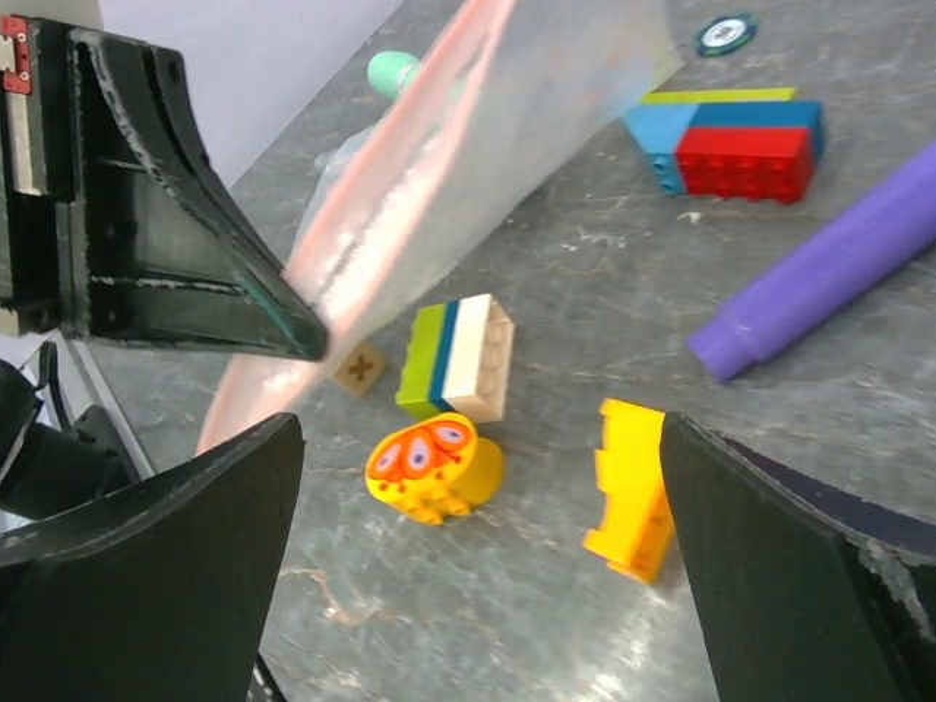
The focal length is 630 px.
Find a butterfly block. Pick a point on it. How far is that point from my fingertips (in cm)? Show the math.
Where the fingertips would meet: pixel (480, 424), depth ≈ 15.0 cm
Butterfly block: pixel (432, 467), depth ≈ 30.5 cm
Forward = object depth - fingertip depth = 30.5 - 15.0 = 15.5 cm
Right of the fingertips ≈ -2.5 cm
Down from the fingertips ≈ 3.8 cm
Total distance = √(forward² + right² + down²) = √(15.5² + (-2.5)² + 3.8²) = 16.2 cm
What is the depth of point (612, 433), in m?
0.269
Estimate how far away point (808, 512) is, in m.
0.086
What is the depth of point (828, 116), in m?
0.343
